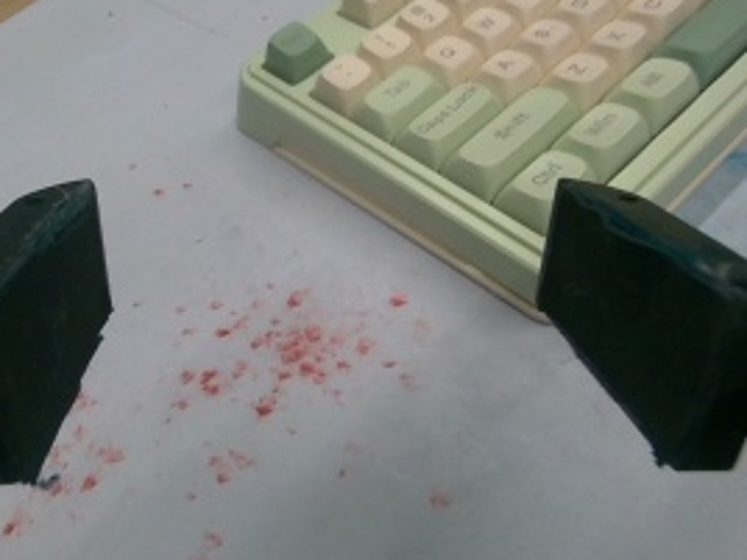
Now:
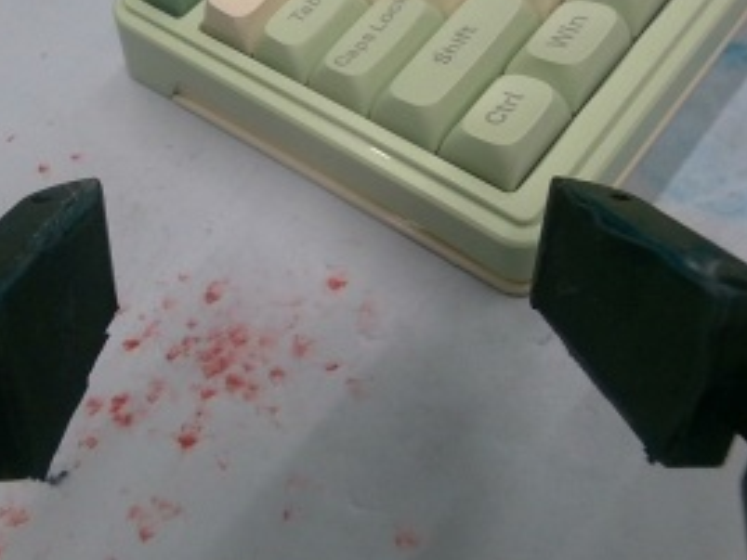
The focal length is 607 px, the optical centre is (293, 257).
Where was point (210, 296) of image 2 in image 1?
[292, 302]
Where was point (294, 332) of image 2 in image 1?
[359, 336]
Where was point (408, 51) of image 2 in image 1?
[475, 127]
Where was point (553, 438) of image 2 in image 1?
[567, 434]
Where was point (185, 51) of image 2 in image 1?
[295, 109]
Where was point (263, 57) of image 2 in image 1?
[359, 120]
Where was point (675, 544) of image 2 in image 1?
[661, 522]
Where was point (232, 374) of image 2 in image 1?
[306, 363]
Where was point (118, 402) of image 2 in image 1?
[207, 376]
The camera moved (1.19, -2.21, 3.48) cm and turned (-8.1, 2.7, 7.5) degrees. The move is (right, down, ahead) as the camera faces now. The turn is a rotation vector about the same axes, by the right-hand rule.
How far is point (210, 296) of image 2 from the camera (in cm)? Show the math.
In image 1: (292, 302)
Lens distortion: small
Without the rotation = (292, 302) rotated by (8.1, -2.7, -7.5) degrees = (264, 218)
Parallax in y = 218 - 296 = -78 px
Pixels from centre = 218 - 257 = -39 px
Depth = (focal length * move down - pixels from centre * move ahead) / parallax = (607 * (-2.21) - (-39) * 3.48) / (-78) = (-1341.47 - (-135.72)) / (-78) = -1205.75 / (-78) = 15.5 cm
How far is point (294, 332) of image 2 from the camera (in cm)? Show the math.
In image 1: (359, 336)
Lens distortion: small
Without the rotation = (359, 336) rotated by (8.1, -2.7, -7.5) degrees = (334, 243)
Parallax in y = 243 - 332 = -89 px
Pixels from centre = 243 - 257 = -14 px
Depth = (focal length * move down - pixels from centre * move ahead) / parallax = (607 * (-2.21) - (-14) * 3.48) / (-89) = (-1341.47 - (-48.72)) / (-89) = -1292.75 / (-89) = 14.5 cm
